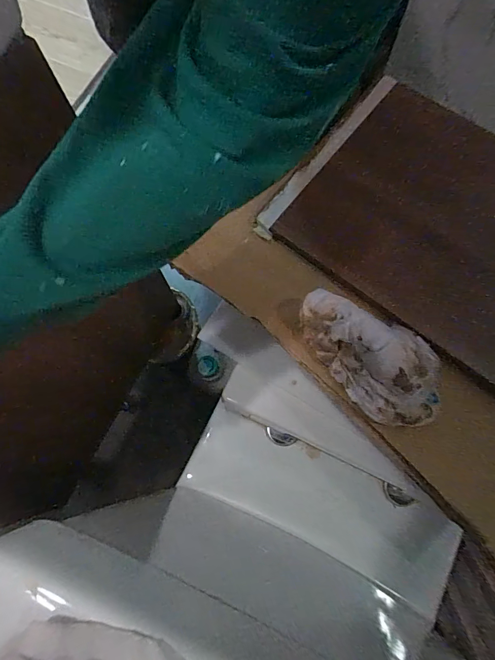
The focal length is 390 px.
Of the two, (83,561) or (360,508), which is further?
(360,508)

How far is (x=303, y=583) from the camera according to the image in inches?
19.87

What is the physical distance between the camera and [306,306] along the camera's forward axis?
0.42 meters

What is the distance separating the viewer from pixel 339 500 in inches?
22.05

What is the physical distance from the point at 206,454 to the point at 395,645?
12.36 inches

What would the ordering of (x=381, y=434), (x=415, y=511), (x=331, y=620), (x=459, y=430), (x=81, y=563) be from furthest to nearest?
1. (x=415, y=511)
2. (x=331, y=620)
3. (x=381, y=434)
4. (x=459, y=430)
5. (x=81, y=563)

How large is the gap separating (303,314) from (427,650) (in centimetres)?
42.0

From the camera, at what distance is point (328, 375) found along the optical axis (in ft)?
1.45

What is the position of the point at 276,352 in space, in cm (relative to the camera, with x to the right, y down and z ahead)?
(3.9, 3.0, 52.7)

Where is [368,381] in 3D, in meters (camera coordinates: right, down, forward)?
(0.131, 0.056, 0.423)

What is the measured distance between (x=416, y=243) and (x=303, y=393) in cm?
31.1

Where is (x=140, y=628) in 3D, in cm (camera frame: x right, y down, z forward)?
(-4.3, 12.0, 15.7)

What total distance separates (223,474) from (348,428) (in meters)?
0.19

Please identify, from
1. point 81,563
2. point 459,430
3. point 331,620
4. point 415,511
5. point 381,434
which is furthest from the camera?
point 415,511

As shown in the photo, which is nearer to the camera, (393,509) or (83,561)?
(83,561)

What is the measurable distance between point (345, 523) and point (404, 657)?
0.503 feet

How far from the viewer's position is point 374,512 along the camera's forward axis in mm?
553

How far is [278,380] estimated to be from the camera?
548 mm

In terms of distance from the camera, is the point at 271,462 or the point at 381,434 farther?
the point at 271,462

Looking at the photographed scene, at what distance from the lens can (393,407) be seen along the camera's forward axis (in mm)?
414

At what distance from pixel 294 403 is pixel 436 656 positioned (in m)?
0.33

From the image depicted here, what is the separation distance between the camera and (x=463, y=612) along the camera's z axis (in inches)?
20.57

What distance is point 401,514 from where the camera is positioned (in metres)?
0.54
